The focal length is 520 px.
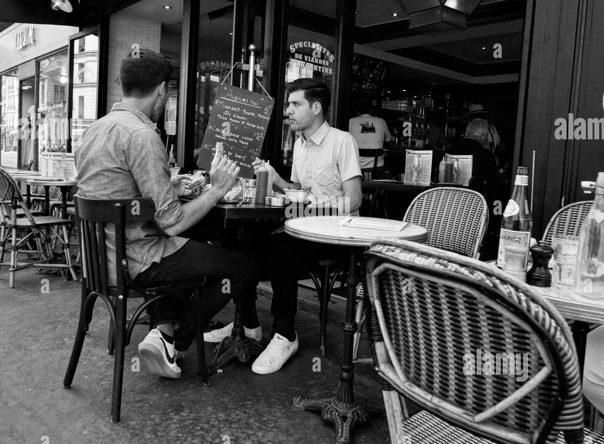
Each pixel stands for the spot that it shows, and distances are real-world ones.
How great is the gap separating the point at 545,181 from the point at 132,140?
2.10 meters

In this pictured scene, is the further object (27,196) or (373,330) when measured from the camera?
(27,196)

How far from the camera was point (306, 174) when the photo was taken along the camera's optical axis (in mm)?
3474

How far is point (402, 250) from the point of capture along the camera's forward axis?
3.50 ft

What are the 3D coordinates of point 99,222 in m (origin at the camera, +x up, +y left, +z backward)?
(0.00, 0.89, -2.30)

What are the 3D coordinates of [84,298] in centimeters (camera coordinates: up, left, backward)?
(-38, 107, -255)

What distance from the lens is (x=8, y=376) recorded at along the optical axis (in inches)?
108

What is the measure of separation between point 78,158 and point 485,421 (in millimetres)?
2144

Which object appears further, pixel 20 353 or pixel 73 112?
pixel 73 112

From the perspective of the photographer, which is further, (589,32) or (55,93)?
(55,93)

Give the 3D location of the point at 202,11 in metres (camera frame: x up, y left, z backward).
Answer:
(2.02, 0.95, -5.04)

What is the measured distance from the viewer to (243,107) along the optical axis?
3.62m

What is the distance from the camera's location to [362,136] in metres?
8.09

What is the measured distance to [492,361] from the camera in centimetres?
100

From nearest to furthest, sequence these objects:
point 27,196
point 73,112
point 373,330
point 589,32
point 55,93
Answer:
point 373,330
point 589,32
point 27,196
point 73,112
point 55,93

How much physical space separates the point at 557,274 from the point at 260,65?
3.66 metres

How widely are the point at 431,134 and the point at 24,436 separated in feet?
32.3

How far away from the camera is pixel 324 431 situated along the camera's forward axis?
2262 mm

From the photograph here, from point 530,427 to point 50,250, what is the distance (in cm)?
526

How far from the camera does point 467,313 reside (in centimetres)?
100

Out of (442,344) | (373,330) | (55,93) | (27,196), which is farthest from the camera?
(55,93)

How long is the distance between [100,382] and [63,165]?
3.32 meters

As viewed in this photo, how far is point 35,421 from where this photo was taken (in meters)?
2.27
